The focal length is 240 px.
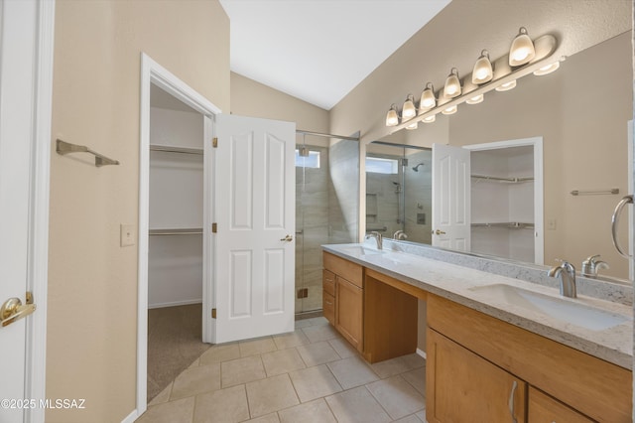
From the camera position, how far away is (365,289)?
194cm

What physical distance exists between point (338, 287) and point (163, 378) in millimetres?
1506

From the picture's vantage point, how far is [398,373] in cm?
184

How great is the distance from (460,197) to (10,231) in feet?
7.58

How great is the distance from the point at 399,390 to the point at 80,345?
1.82 meters

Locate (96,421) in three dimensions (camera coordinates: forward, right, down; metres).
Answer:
(1.19, -1.07, 1.02)

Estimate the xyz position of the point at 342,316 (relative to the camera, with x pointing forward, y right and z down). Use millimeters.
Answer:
(2230, 230, 953)

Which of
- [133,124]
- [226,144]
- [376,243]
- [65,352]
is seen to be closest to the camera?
[65,352]

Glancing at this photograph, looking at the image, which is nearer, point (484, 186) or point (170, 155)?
point (484, 186)

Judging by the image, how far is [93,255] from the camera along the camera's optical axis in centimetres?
118

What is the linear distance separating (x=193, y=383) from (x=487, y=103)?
2786 millimetres

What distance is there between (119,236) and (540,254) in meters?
2.30

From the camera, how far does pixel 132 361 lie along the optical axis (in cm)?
142

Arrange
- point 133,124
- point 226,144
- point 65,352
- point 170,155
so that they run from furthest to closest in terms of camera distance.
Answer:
point 170,155
point 226,144
point 133,124
point 65,352

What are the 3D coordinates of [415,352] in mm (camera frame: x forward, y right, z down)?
(2123, 847, 1226)

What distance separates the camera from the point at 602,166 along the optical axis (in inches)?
43.7

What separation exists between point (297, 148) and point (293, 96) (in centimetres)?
130

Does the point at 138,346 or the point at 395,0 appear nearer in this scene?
the point at 138,346

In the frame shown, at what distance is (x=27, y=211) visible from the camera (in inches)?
32.8

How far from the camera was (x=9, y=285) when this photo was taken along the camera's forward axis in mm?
779

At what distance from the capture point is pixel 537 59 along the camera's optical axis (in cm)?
136

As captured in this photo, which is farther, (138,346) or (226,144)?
(226,144)

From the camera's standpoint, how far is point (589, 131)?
3.76ft
